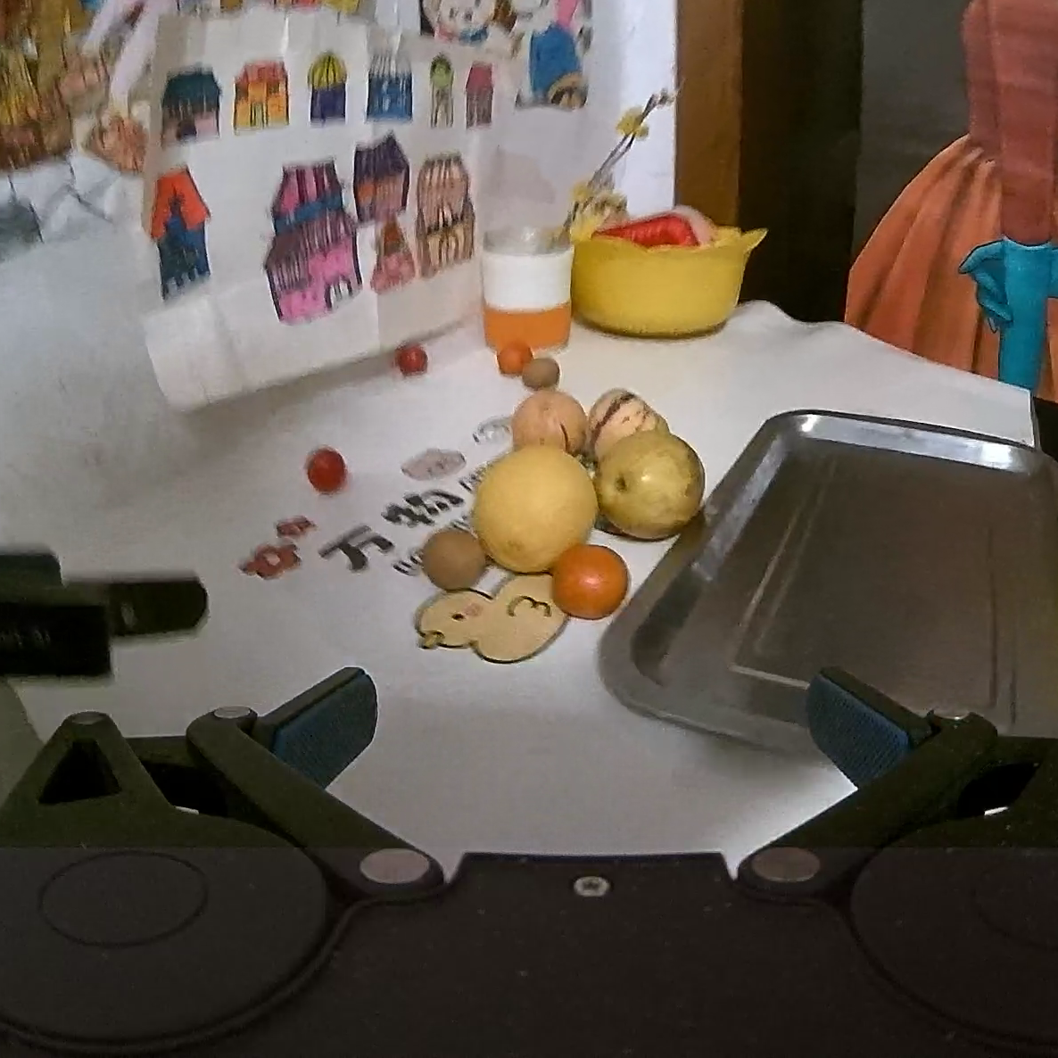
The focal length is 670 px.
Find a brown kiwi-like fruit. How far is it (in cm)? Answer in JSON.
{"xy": [453, 559], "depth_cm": 29.1}
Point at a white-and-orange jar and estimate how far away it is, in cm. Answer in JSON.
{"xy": [524, 287], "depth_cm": 55.2}
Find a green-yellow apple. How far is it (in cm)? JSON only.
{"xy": [649, 483], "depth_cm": 30.3}
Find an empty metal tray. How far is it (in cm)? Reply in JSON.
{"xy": [880, 559], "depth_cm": 31.3}
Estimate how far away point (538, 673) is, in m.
0.253
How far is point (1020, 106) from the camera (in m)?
0.621
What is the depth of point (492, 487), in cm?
29.5
